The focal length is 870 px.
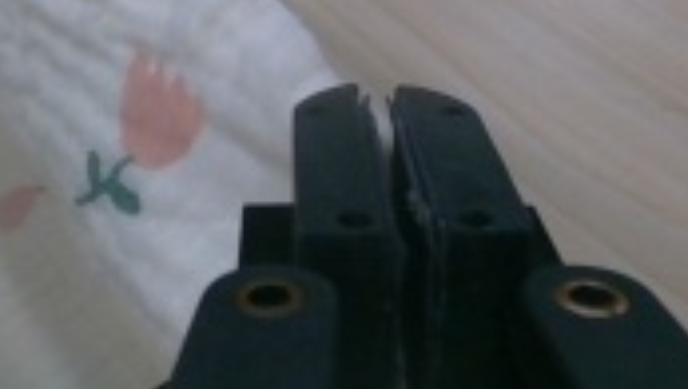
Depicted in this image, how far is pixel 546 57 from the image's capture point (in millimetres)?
271

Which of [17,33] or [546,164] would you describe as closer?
[17,33]

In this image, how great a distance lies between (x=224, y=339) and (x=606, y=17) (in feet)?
0.80

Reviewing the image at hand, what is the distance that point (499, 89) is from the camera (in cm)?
26.5

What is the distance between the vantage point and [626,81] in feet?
0.86

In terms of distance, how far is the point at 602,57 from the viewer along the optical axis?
26.9 centimetres

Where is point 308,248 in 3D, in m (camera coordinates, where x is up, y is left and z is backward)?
(-0.004, 0.003, -0.074)

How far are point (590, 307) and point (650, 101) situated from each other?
20.3 cm

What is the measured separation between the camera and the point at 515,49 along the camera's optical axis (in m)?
0.27

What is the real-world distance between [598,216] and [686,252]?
0.02 meters

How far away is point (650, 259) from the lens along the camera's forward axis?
22.7 cm

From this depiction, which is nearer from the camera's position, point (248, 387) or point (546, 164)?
point (248, 387)

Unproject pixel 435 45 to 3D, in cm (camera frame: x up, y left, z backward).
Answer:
(4.8, -2.9, -27.8)

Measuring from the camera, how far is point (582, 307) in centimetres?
7.0

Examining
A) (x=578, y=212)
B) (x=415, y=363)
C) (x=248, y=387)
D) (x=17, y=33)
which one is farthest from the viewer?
(x=578, y=212)

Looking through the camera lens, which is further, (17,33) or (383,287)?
(17,33)

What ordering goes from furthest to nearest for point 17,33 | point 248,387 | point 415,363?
point 17,33 → point 415,363 → point 248,387

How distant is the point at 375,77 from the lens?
0.27 metres

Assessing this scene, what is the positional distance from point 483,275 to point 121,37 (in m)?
0.08

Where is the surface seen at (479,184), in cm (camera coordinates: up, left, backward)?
(0.1, -1.2, -8.1)

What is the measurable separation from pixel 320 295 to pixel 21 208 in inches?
8.16

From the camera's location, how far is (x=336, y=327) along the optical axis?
0.216ft
